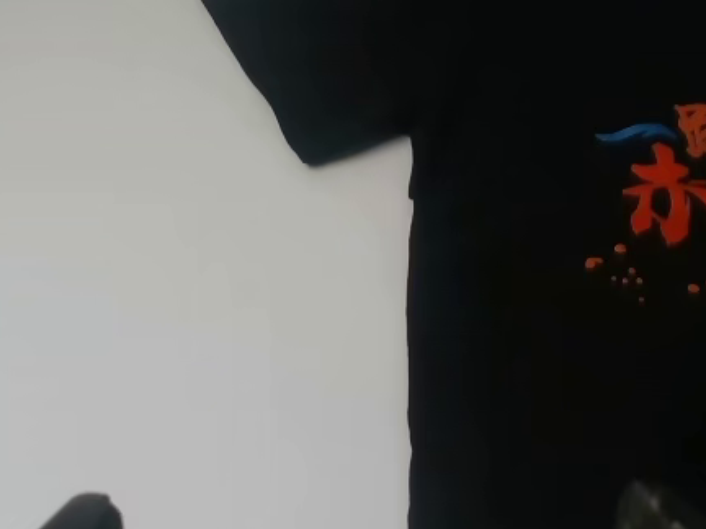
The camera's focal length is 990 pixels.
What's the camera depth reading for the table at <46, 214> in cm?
50.9 cm.
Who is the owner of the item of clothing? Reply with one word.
Unknown
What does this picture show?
A black short-sleeved T-shirt with orange-red and blue printing lies on a plain pale surface, with dark gripper tips at the bottom edge.
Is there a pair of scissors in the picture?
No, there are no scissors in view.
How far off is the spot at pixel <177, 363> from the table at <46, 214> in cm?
It comes to 11.9 cm.
